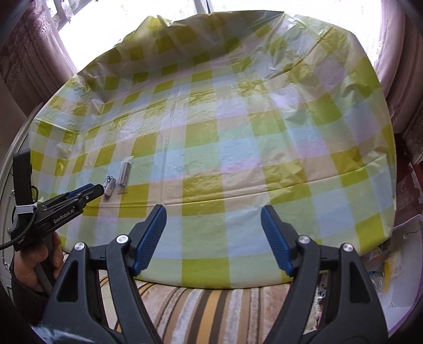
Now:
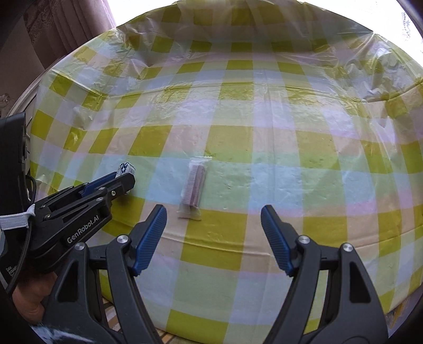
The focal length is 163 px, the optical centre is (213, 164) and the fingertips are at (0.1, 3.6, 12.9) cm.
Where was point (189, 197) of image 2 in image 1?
[119, 180]
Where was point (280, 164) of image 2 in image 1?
[170, 149]
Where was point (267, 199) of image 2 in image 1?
[160, 172]
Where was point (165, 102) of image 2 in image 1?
[113, 128]
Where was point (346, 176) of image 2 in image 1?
[224, 145]
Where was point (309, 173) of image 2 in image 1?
[190, 150]
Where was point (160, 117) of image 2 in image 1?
[110, 139]
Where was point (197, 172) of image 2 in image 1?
[124, 166]
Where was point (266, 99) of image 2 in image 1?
[172, 109]
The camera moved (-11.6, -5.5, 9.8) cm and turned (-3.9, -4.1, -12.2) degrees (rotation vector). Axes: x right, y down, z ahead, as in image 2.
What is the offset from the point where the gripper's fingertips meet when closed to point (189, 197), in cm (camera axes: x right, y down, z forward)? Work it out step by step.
Same point in image 1: (119, 180)
Lens distortion: too large to triangulate
Depth ≈ 15.3 cm
Right of the camera = (x − centre x) × depth ÷ focal length = (189 − 213) × 15.3 ÷ 163 = -2.3 cm
Down from the camera = (y − centre y) × depth ÷ focal length = (197 − 164) × 15.3 ÷ 163 = 3.1 cm
From the fingertips = (right, down, depth) − fingertips = (-2.3, 3.1, 15.3) − (0.1, 3.6, 12.9) = (-2.4, -0.5, 2.4) cm
Between the fingers? no
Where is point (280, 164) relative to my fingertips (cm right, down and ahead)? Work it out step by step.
Same point in image 1: (170, 149)
Lens distortion: small
Without the rotation = (170, 149) rotated by (3.9, 4.1, 12.2) degrees = (187, 131)
Parallax in x = 187 − 280 = -93 px
Pixels from centre = 187 − 213 = -26 px
Depth = (focal length × move right − pixels from centre × move ahead) ÷ parallax = (163 × (-11.6) − (-26) × 9.8) ÷ (-93) = (-1890.8 − (-254.8)) ÷ (-93) = -1636 ÷ (-93) = 17.6 cm
Right of the camera ≈ 7.6 cm
Down from the camera ≈ -0.1 cm
From the fingertips = (right, down, depth) − fingertips = (7.6, -0.1, 17.6) − (0.1, 3.6, 12.9) = (7.5, -3.7, 4.7) cm
Between the fingers? no
